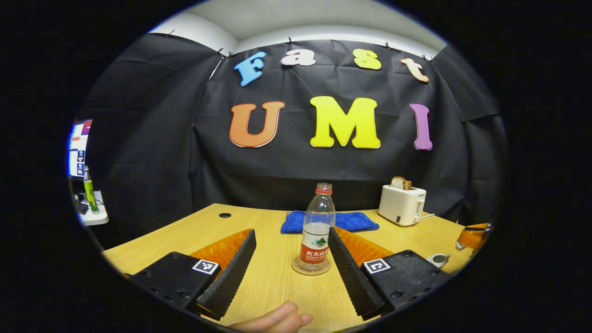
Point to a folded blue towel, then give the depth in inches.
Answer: (354, 221), 17 inches
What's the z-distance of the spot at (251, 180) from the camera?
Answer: 25 inches.
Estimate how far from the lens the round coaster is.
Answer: 9 inches.
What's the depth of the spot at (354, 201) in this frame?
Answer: 23 inches.
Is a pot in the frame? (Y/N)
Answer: N.
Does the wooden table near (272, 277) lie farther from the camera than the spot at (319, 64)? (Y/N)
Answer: N.
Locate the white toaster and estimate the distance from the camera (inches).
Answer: (401, 204), 16 inches
